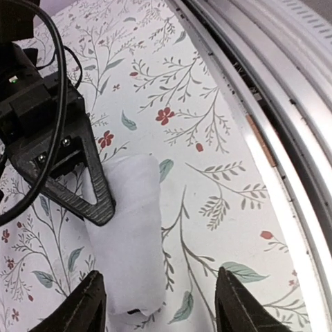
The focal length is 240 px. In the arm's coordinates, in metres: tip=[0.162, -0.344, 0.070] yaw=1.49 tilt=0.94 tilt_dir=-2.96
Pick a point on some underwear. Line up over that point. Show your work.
Underwear: pixel (127, 234)
Going straight down, the gripper lands at: (193, 276)
Gap right in the image ≈ -0.036 m
Gap up in the image ≈ 0.028 m
Image right, in the arm's axes = (cos(yaw), sin(yaw)) = (cos(1.49), sin(1.49)) = (0.081, 0.997)
Image up, in the arm's axes = (-sin(yaw), cos(yaw)) = (-0.997, 0.081)
Move = gap right × image right + gap up × image up = -0.036 × (0.081, 0.997) + 0.028 × (-0.997, 0.081) = (-0.031, -0.034) m
Goal = tip + move = (0.162, -0.344) + (-0.031, -0.034) = (0.131, -0.378) m
Distance to move = √((-0.031)² + (-0.034)²) = 0.046 m
Already lined up (within 0.02 m)? 0.046 ≥ 0.02, so no
